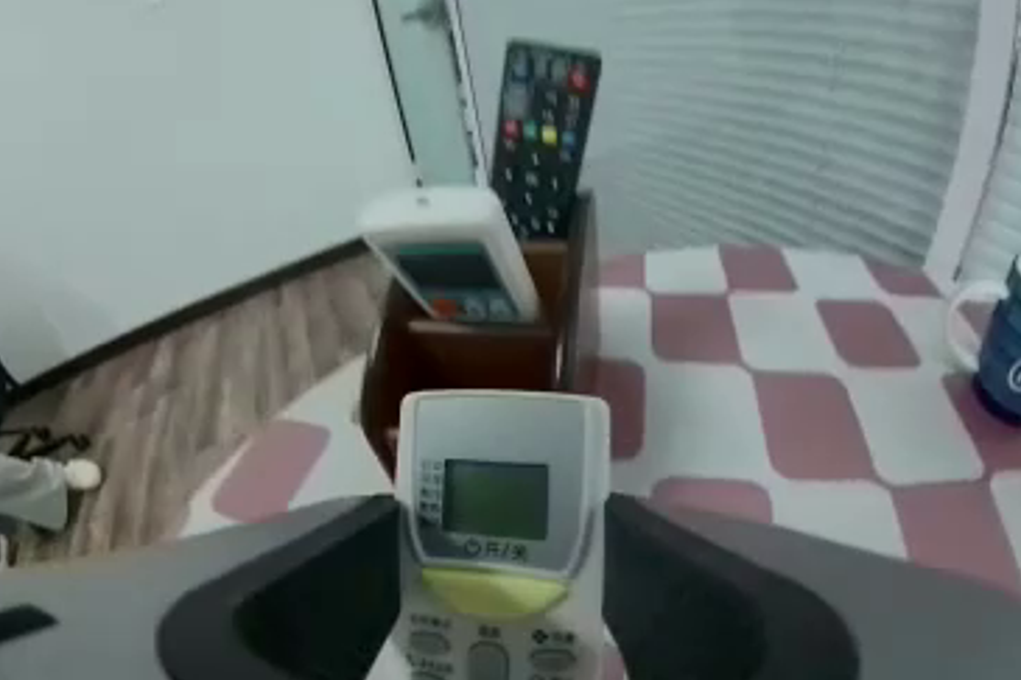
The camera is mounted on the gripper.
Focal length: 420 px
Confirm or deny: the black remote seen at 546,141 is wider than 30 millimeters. yes
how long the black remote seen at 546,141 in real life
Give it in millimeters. 104 millimeters
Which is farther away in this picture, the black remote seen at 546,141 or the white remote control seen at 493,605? the black remote
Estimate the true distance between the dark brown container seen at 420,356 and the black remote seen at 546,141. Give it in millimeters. 134 millimeters
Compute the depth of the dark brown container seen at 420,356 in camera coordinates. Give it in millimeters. 230 millimeters
